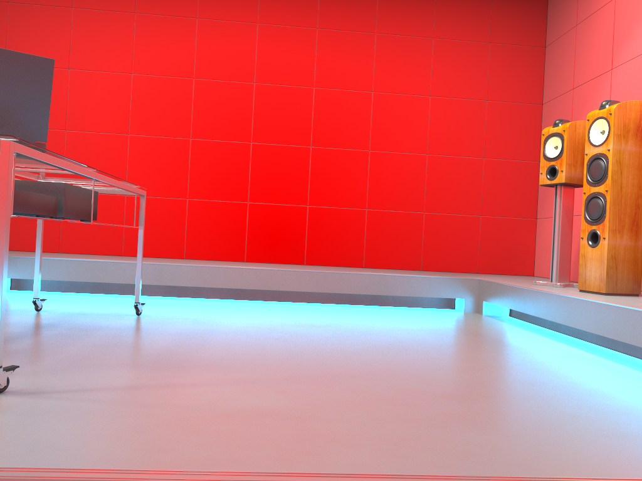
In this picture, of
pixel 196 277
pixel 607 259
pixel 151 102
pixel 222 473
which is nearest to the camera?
pixel 222 473

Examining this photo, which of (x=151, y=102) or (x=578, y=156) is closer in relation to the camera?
(x=578, y=156)

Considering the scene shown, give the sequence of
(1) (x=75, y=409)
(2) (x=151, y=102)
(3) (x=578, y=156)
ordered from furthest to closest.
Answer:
1. (2) (x=151, y=102)
2. (3) (x=578, y=156)
3. (1) (x=75, y=409)

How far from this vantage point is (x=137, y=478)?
1.46 feet

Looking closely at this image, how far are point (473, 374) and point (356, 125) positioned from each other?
10.1 ft

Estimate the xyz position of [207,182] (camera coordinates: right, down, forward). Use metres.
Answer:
(-0.94, -0.48, 4.61)

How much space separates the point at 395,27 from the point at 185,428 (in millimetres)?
4225

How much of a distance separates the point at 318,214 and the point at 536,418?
330cm

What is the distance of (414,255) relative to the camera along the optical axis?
4.75 metres

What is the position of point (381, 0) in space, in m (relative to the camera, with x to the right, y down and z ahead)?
(0.51, -2.04, 4.73)

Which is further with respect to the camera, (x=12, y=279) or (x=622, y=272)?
(x=12, y=279)

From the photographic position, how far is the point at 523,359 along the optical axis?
2354mm

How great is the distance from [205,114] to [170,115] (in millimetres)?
286

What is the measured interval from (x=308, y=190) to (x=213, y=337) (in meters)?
2.40

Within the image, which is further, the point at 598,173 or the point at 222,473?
the point at 598,173

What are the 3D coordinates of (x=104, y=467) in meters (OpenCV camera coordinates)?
(-0.41, 0.43, 1.06)

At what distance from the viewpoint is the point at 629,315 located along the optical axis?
229 centimetres

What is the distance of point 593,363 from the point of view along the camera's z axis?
2.34 m

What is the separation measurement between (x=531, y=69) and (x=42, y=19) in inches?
162

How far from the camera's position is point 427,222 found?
4762 mm

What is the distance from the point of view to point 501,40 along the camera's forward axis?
481 cm

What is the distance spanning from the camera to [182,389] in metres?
1.62

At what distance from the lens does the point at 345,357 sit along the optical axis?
86.6 inches
